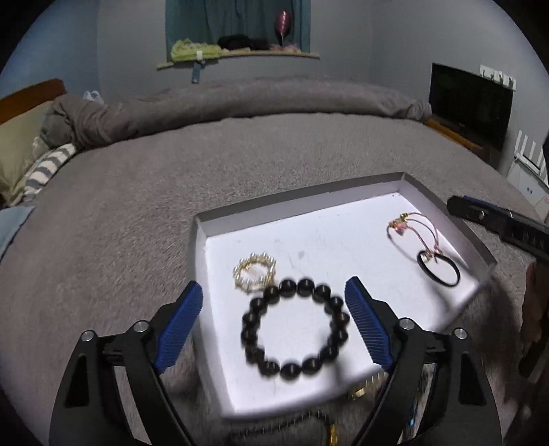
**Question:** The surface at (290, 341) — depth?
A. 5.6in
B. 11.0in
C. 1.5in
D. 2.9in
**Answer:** A

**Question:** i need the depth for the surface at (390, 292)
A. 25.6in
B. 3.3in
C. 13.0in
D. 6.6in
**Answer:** D

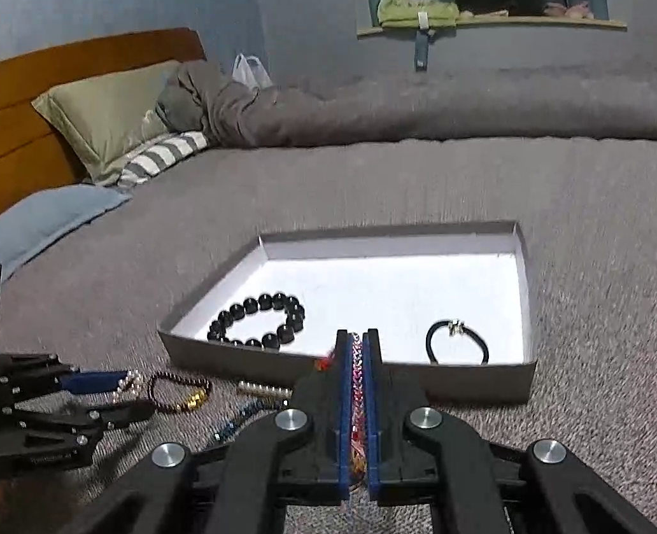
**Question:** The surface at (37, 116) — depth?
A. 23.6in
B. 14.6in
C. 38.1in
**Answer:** C

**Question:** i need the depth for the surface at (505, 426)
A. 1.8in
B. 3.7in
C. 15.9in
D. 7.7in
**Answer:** D

